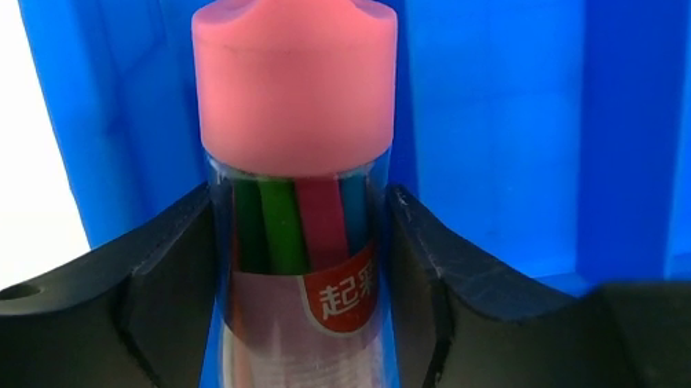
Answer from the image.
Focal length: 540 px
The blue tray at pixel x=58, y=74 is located 2.7 in from the end effector's fingertips.
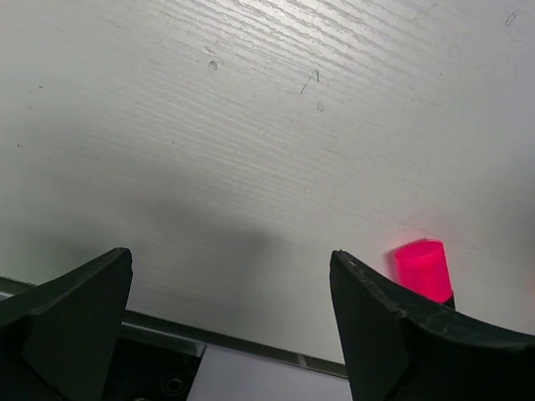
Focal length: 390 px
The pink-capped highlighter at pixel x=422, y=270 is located 4.5 in from the end effector's fingertips.
